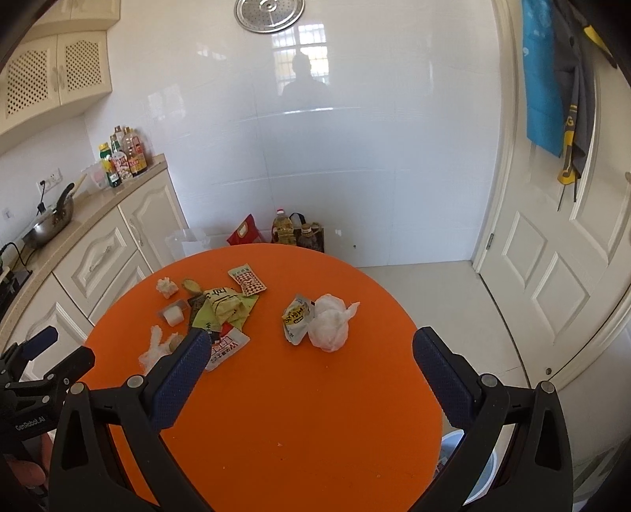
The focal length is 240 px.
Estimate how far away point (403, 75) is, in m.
0.747
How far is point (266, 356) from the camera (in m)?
0.273
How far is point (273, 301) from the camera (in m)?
0.343
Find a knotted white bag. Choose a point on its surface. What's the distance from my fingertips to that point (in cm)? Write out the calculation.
Where the fingertips would meet: at (311, 326), depth ≈ 12.9 cm
Knotted white bag: at (327, 331), depth ≈ 25.0 cm
Ahead = object depth - fingertip depth = 25.0 - 12.9 = 12.1 cm
Right of the fingertips ≈ 1.8 cm
Down from the fingertips ≈ 4.0 cm
Distance = √(ahead² + right² + down²) = √(12.1² + 1.8² + 4.0²) = 12.9 cm
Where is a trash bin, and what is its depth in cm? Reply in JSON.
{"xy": [185, 242], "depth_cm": 99.7}
